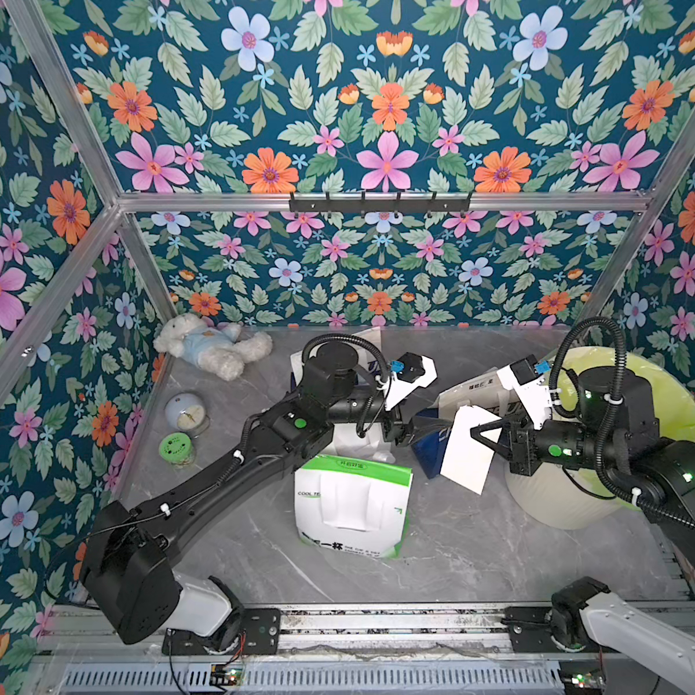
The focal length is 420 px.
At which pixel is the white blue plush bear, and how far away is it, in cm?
(214, 348), 106.8 cm
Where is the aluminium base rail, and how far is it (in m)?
(448, 634), 0.757 m
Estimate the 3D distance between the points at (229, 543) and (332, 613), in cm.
24.5
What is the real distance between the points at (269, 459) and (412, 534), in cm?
47.7
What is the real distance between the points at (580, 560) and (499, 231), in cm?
74.6
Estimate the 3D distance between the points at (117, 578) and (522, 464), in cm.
47.9
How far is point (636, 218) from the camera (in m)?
0.973
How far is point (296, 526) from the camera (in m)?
0.790
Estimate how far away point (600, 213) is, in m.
0.992
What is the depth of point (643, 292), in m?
1.010
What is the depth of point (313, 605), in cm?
78.7
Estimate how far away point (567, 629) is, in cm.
66.0
